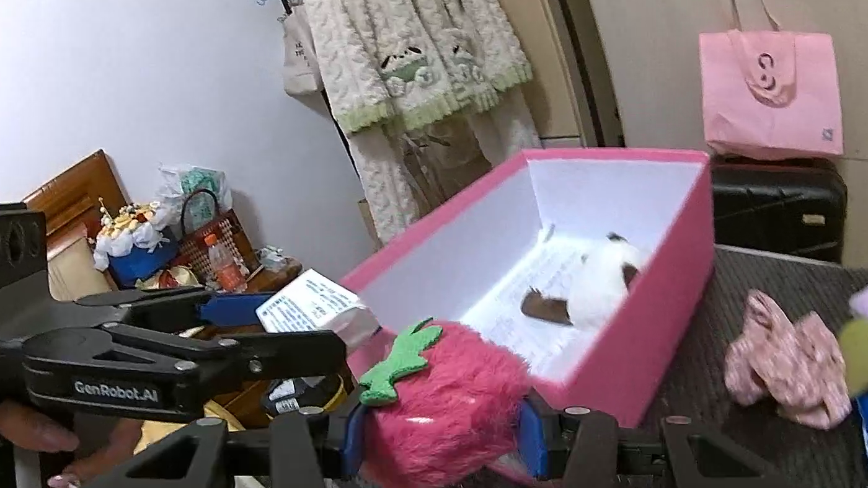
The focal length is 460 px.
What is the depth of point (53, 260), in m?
0.936
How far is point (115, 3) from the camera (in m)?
0.960
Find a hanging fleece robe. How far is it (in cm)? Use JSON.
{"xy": [403, 19], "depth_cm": 94.6}
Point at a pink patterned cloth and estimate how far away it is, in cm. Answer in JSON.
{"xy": [788, 361], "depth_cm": 21.1}
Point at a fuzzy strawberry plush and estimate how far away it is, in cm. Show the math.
Pixel: (440, 391)
Edge pixels: (368, 410), (519, 406)
Apparent span = √((519 - 368)² + (410 - 406)²) = 151 px
Actual span ≈ 4.1 cm
Depth = focal length × actual span / apparent span = 460 × 4.1 / 151 = 12.5 cm
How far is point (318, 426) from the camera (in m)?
0.099
